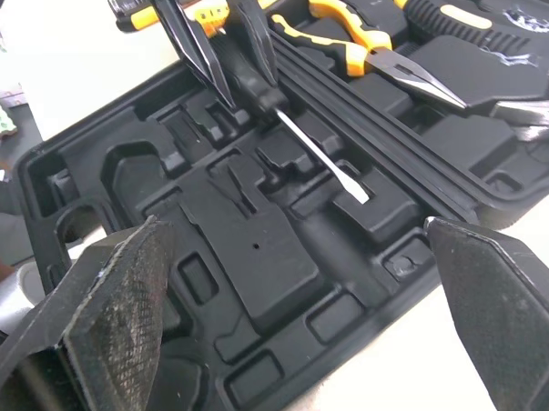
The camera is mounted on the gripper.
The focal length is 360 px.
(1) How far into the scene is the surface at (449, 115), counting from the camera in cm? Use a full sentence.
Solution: In camera coordinates, the surface at (449, 115) has a depth of 19.9 centimetres.
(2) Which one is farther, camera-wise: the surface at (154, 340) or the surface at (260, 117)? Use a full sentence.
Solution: Measured from the camera, the farther of the surface at (154, 340) and the surface at (260, 117) is the surface at (260, 117).
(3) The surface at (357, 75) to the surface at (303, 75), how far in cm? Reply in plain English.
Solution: Straight-line distance, the surface at (357, 75) to the surface at (303, 75): 3.5 centimetres.
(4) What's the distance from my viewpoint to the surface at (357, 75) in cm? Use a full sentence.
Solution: From the look of it, the surface at (357, 75) is 23.4 centimetres from the camera.
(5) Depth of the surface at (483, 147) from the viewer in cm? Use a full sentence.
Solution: The camera sees the surface at (483, 147) at a depth of 18.7 centimetres.
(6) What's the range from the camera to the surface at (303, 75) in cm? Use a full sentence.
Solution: The distance from the camera to the surface at (303, 75) is 23.7 centimetres.
